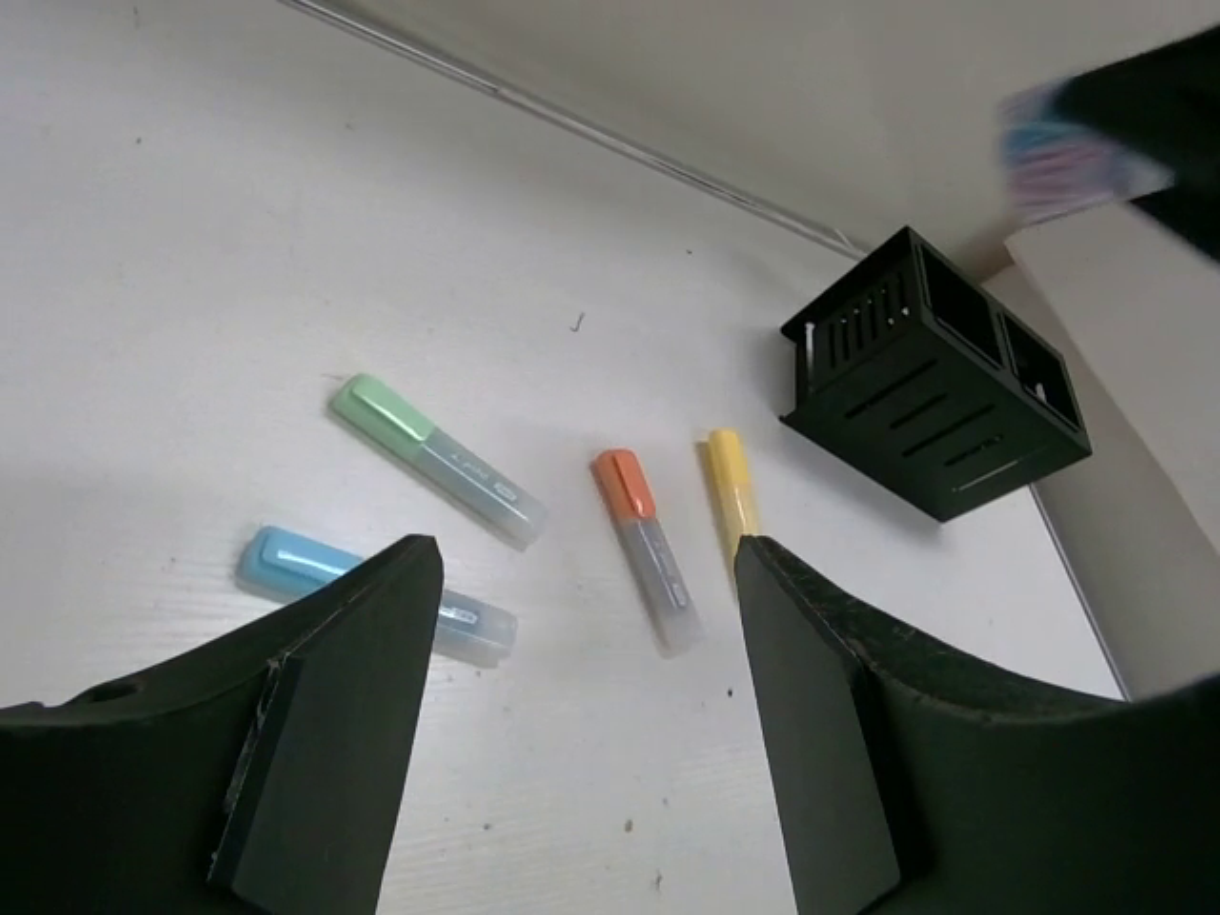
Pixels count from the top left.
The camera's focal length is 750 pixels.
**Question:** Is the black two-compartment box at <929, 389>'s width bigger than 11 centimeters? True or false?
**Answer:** true

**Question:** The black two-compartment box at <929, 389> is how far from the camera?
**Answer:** about 515 millimeters

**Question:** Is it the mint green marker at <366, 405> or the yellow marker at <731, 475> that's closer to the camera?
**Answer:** the mint green marker

